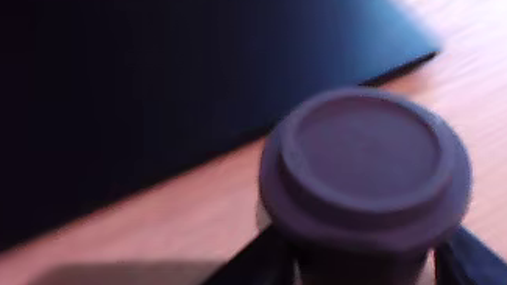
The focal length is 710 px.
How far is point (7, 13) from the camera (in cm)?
19.7
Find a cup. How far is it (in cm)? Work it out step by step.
Position in the image: (364, 173)
Opposite edges: (265, 145), (429, 250)
Size in pixels = √((429 − 265)² + (250 − 145)²) = 195 px
Real size ≈ 2.9 cm
Depth = focal length × real size / size in pixels = 710 × 2.9 / 195 = 10.6 cm
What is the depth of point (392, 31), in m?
0.201
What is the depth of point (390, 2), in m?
0.209
